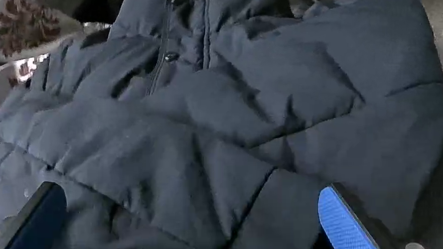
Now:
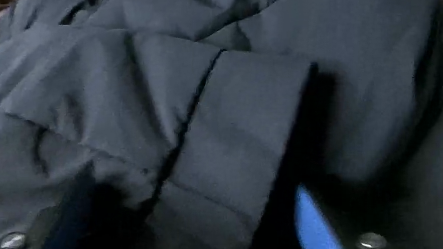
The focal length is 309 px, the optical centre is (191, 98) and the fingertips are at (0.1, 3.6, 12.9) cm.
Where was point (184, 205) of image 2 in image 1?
out of view
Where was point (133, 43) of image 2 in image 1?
[199, 145]
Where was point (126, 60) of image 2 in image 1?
[193, 160]
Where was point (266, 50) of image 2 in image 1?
[306, 169]
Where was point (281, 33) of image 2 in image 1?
[320, 153]
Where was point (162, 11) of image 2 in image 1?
[223, 115]
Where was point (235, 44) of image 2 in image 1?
[283, 158]
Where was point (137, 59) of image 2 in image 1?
[202, 161]
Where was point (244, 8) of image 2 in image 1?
[293, 126]
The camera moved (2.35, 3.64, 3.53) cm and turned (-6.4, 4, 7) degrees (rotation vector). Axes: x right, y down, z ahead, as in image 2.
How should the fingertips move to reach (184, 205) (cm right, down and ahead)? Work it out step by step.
Same point in image 1: out of view, so can't triangulate
Depth by eye ≈ 10.4 cm
Right of the camera ≈ -0.2 cm
Down from the camera ≈ 3.8 cm
Offset = (right, down, depth) - fingertips = (-0.2, 3.8, 10.4) - (0.1, 3.6, 12.9) = (-0.3, 0.2, -2.5) cm
Between the fingers? yes
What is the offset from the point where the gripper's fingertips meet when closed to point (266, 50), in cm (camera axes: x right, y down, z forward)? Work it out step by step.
Same point in image 1: (306, 169)
Lens distortion: significant, but it mostly cancels in the depth
Without the rotation = (306, 169) rotated by (6.4, -4, -7) degrees = (286, 120)
Shift in y = 120 - 50 = 70 px
Pixels from centre = 120 - 98 = 22 px
Depth = (focal length × move down - pixels from centre × move ahead) / shift = (309 × 3.64 - 22 × 3.53) / 70 = (1124.76 - 77.66) / 70 = 1047.1 / 70 = 15.0 cm
Right of the camera = (x - centre x) × depth / focal length = (266 - 191) × 15.0 / 309 = 3.6 cm
Down from the camera = (y - centre y) × depth / focal length = (50 - 98) × 15.0 / 309 = -2.3 cm
Offset = (right, down, depth) - fingertips = (3.6, -2.3, 15.0) - (0.1, 3.6, 12.9) = (3.5, -5.9, 2.1) cm
Between the fingers? no
